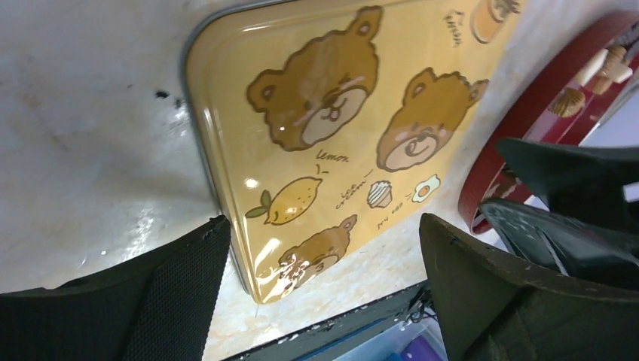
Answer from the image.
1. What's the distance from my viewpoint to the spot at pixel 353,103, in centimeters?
Somewhere near 14.6 cm.
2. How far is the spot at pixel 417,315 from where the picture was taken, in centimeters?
It's 62.4 cm away.
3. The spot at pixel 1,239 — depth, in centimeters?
10.4 cm from the camera.
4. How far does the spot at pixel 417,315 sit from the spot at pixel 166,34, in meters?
My estimate is 0.649 m.
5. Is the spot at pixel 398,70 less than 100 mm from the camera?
No.
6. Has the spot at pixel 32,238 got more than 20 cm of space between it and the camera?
No.
